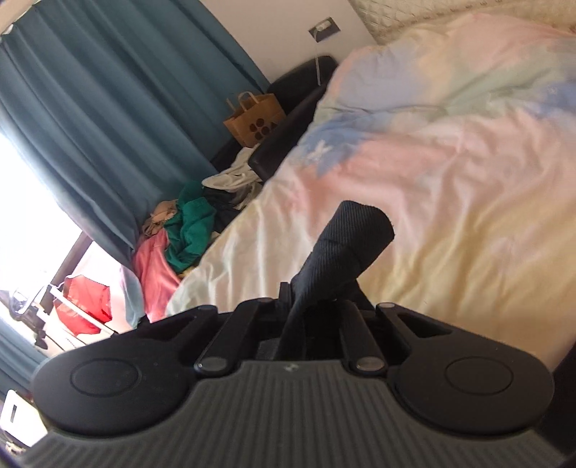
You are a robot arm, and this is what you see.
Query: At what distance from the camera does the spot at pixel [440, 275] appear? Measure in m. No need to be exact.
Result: Roughly 0.26 m.
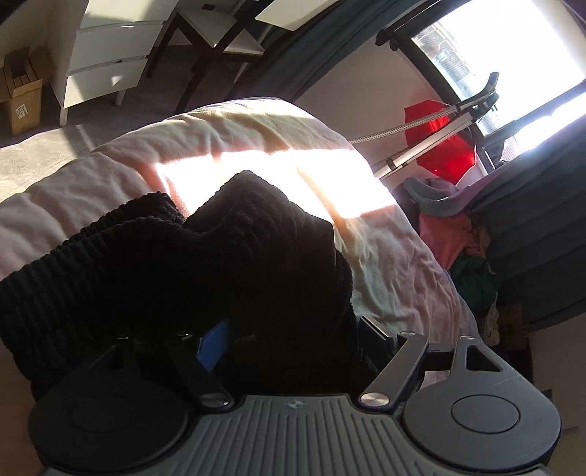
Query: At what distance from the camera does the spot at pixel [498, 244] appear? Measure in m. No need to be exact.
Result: Roughly 1.50 m.
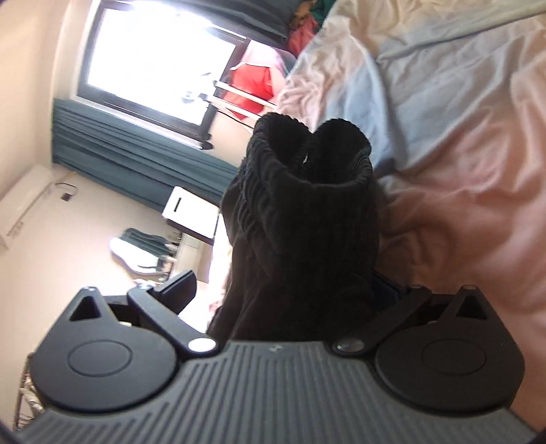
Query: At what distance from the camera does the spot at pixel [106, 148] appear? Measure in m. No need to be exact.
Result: Roughly 1.97 m.
